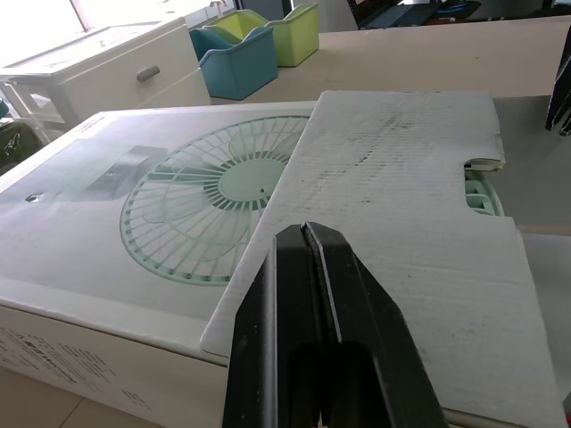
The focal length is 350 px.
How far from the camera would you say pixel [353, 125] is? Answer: Looks like 15.7 cm.
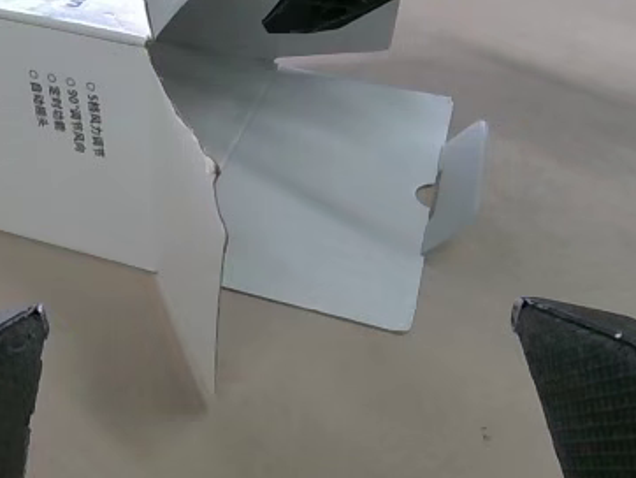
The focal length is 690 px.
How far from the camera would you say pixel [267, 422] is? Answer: Looks like 19.0 cm.
